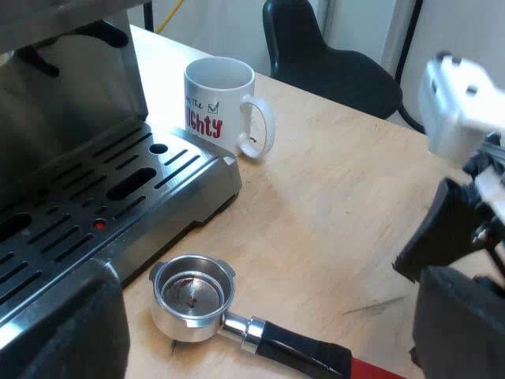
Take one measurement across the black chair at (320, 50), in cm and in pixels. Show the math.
True span ≈ 34.2 cm
Endpoints: (263, 29), (393, 78)
Span in the image = √((393 − 263)² + (78 − 29)²) = 139 px
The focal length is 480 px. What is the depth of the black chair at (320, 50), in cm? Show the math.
Distance from the camera = focal length × true span ÷ span in the image = 480 × 34.2 ÷ 139 = 118.1 cm
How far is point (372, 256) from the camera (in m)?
0.479
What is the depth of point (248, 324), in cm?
36.3
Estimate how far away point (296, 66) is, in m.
1.179
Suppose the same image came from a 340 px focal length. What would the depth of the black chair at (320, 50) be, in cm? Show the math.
Distance from the camera = focal length × true span ÷ span in the image = 340 × 34.2 ÷ 139 = 83.7 cm
